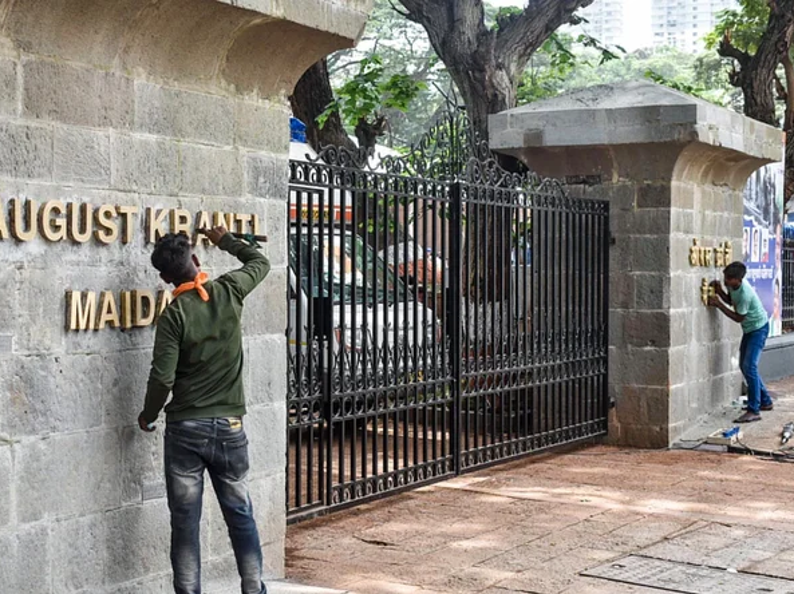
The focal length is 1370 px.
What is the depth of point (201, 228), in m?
6.24
